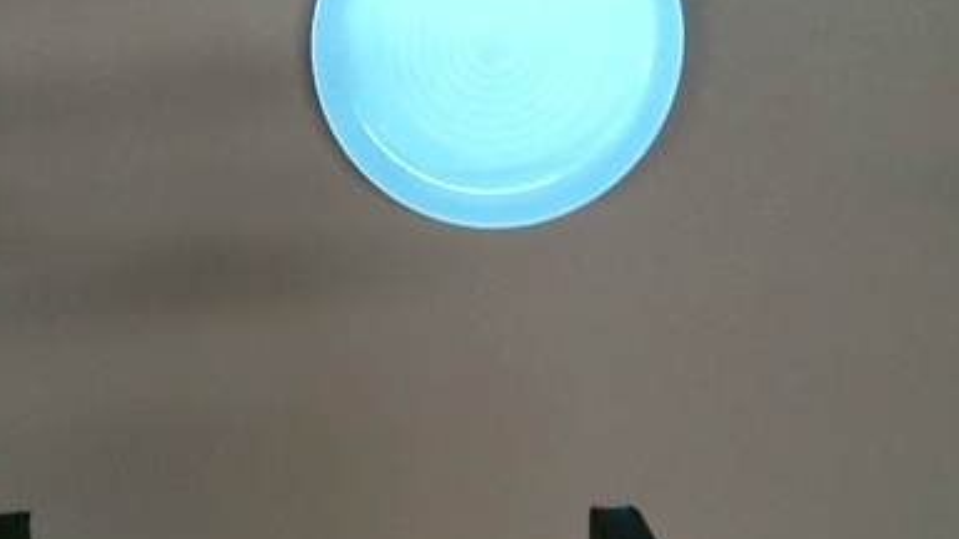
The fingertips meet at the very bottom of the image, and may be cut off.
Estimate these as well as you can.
The lateral offset of the pale blue plate at pixel (500, 38) from the gripper fingertips is 7.7 cm right.
Projected onto the approach axis, the distance from the fingertips to the pale blue plate at pixel (500, 38) comes to 33.9 cm.
To aim directly at the pale blue plate at pixel (500, 38), the end effector must shift, in its own camera frame, up.
